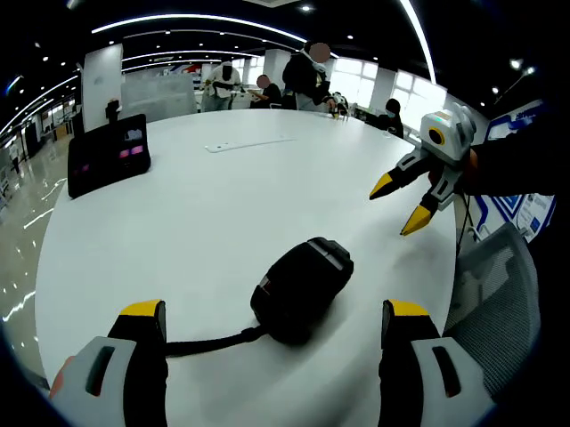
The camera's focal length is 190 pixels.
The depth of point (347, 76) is 179.7 in.
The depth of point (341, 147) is 26.0 in.
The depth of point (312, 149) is 22.1 in.
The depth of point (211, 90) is 80.3 in.
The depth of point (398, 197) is 16.4 in.
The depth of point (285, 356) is 5.4 in.
